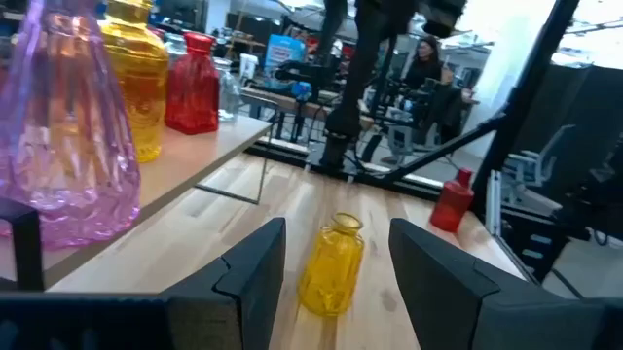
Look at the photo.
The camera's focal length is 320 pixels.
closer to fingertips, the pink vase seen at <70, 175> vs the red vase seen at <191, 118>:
the pink vase
